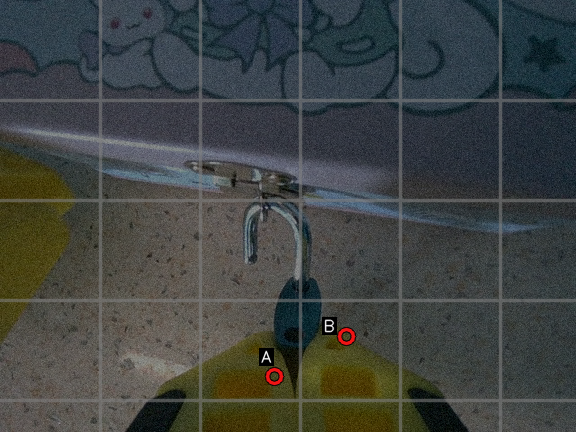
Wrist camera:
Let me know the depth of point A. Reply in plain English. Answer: Approximately 6.8 cm.
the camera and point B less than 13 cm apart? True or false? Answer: True.
